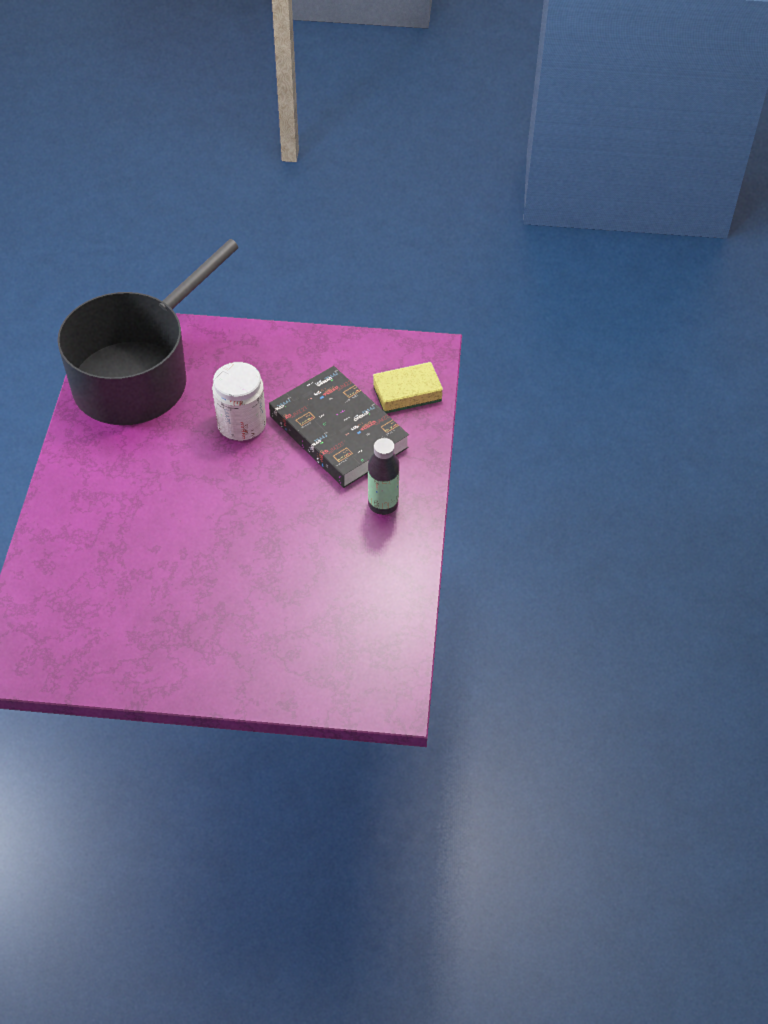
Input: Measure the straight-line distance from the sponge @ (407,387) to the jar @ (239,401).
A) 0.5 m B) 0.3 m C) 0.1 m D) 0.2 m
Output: B
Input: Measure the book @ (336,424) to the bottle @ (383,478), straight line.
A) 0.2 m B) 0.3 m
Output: A
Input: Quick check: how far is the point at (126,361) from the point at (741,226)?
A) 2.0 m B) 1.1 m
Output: A
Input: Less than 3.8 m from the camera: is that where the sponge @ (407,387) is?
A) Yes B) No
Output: A
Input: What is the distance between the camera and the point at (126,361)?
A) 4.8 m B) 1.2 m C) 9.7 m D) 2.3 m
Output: D
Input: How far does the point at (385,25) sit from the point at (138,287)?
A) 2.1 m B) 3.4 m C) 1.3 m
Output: C
